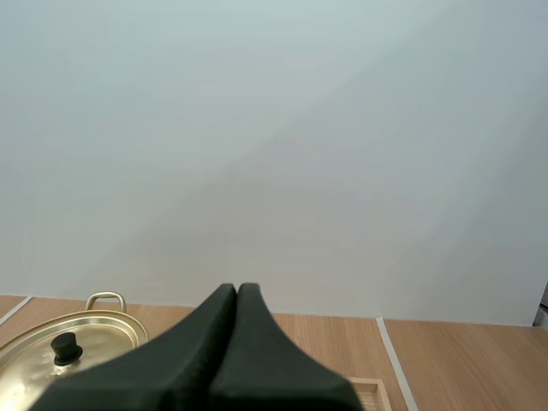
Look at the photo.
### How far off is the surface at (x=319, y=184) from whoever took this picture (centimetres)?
~48.3 centimetres.

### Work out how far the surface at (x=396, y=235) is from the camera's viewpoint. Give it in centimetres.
~50.5 centimetres.

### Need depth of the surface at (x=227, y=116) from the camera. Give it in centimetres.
~45.4 centimetres.

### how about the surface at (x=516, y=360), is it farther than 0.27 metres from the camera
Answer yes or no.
Yes.

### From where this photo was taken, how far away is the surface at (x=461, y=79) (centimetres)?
~42.4 centimetres.

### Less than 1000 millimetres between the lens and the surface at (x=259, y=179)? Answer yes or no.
Yes.

